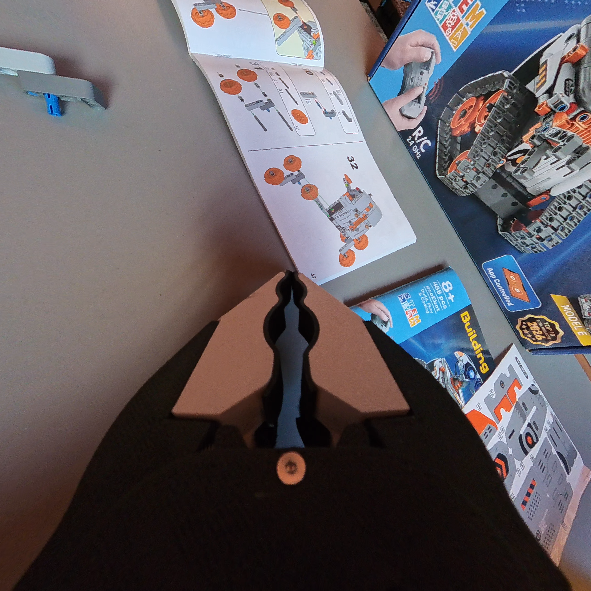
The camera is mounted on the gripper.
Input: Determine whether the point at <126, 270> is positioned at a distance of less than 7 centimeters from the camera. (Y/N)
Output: N
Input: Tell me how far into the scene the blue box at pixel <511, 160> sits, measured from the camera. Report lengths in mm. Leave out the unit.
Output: 193
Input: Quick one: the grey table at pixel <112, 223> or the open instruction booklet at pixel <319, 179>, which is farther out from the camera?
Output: open instruction booklet
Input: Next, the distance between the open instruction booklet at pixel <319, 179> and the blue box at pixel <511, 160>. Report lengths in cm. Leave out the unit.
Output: 15.0
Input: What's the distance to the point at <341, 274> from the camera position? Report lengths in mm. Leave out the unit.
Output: 176
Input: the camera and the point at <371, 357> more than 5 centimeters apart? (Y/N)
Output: Y
